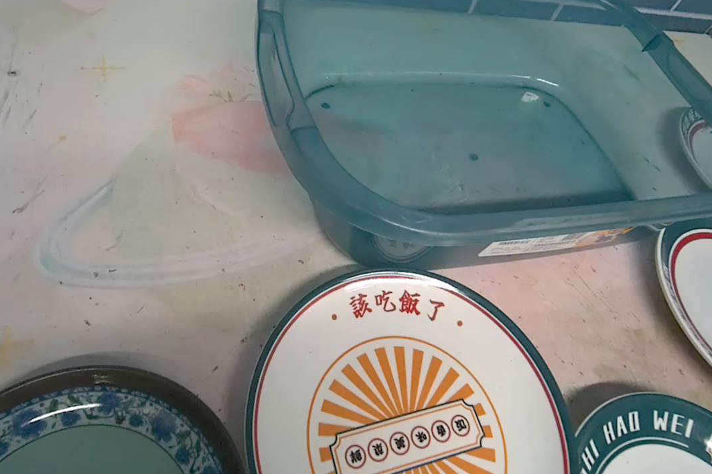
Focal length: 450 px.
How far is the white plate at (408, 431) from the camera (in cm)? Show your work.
Physical size ≈ 17.8 cm
Edge pixels: (247, 442), (567, 449)
Size in the image = sqrt((567 - 247)^2 + (449 - 442)^2) = 320 px
Distance from the camera = focal length * physical size / size in the image = 450 * 17.8 / 320 = 25.0 cm
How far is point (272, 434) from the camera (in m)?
0.236
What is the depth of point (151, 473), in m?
0.221
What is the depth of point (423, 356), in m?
0.282
